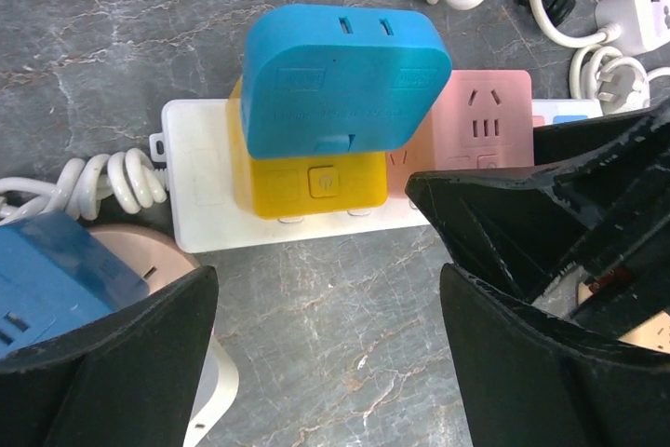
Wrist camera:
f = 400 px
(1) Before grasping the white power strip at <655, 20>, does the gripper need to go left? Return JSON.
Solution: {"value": false}
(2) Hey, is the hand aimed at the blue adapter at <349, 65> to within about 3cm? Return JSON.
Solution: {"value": false}
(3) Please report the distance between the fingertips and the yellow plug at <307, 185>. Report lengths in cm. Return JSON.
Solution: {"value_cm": 3.8}
